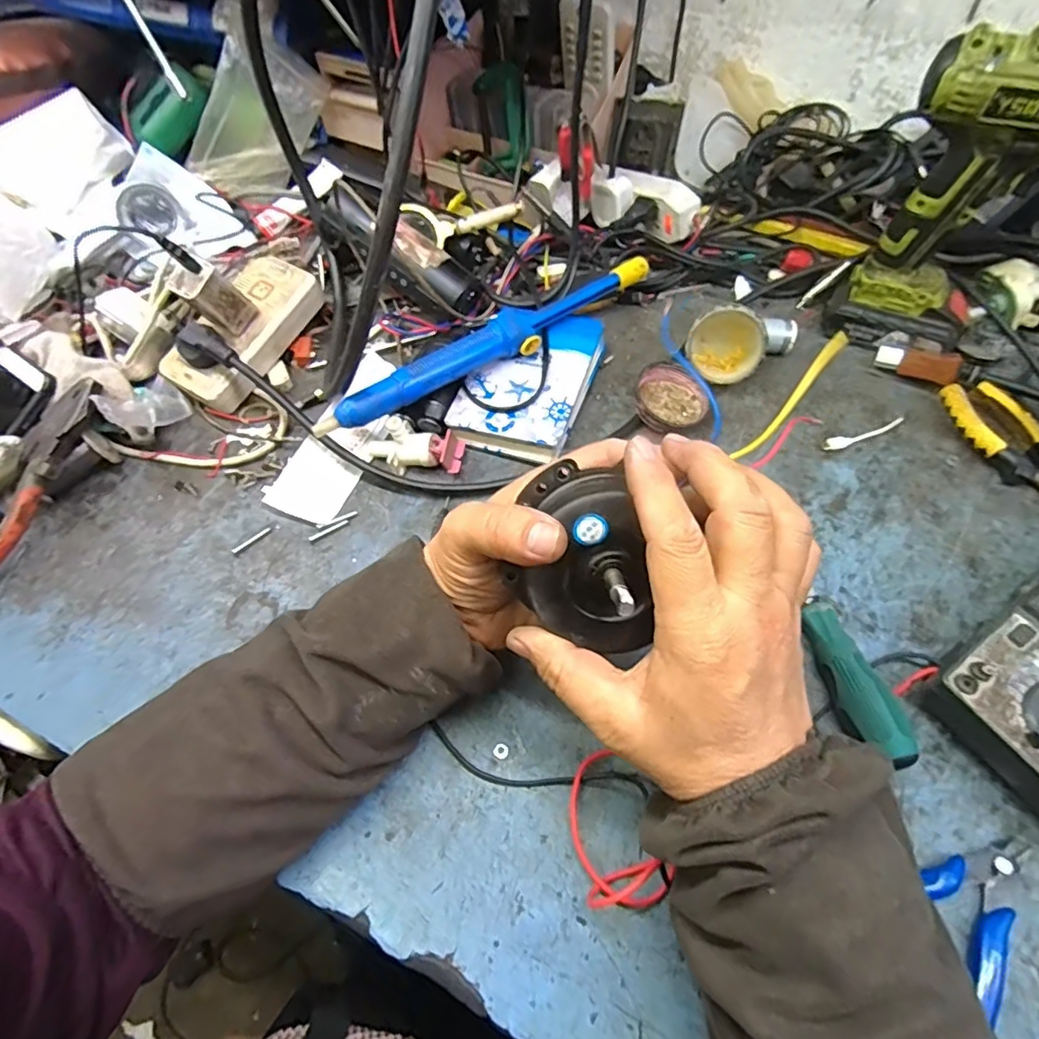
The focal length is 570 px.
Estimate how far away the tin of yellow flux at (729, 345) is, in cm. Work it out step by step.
Endpoints: (684, 346), (765, 346)
Real span ~ 6.9 cm
Span in the image = 765 - 684 = 81 px
Depth = focal length * real span / span in the image = 570 * 6.9 / 81 = 48.6 cm
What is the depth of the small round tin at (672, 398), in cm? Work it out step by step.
Endpoints: (635, 399), (708, 399)
Real span ~ 6.2 cm
Span in the image = 708 - 635 = 73 px
Depth = focal length * real span / span in the image = 570 * 6.2 / 73 = 48.4 cm
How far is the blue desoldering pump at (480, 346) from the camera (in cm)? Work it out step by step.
Endpoints: (323, 433), (642, 257)
Real span ~ 30.5 cm
Span in the image = sqrt((642 - 323)**2 + (433 - 257)**2) = 364 px
Depth = focal length * real span / span in the image = 570 * 30.5 / 364 = 47.8 cm
